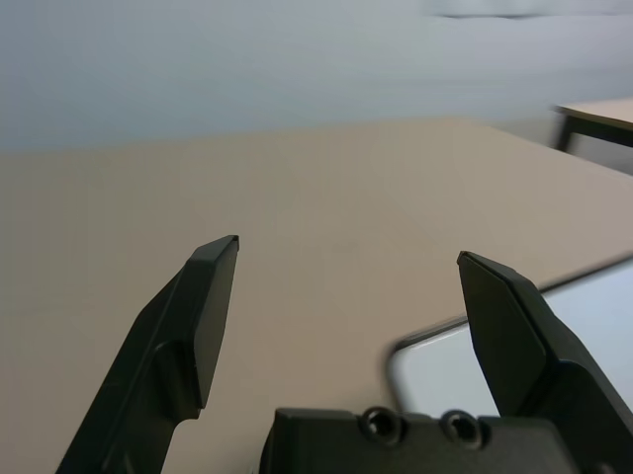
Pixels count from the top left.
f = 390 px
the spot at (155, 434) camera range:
7.4 cm
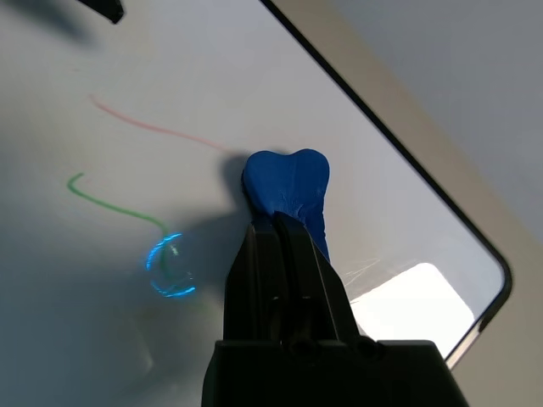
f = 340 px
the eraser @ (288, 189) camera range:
15.0 cm
